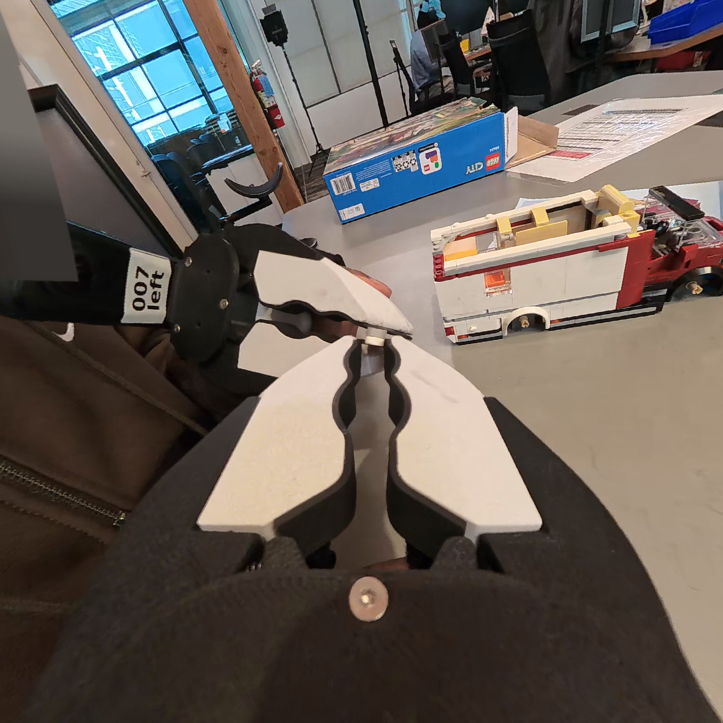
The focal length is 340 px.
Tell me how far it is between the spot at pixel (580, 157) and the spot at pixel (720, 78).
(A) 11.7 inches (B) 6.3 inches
A
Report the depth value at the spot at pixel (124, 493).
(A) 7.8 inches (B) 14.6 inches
A
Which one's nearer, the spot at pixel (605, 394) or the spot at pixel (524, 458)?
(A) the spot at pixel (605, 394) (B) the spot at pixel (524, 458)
B
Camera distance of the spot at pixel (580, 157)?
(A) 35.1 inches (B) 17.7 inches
B
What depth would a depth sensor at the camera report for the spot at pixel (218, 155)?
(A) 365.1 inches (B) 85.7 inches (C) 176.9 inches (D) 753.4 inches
C
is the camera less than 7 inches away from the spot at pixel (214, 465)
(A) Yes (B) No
A
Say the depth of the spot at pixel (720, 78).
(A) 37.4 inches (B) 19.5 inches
B
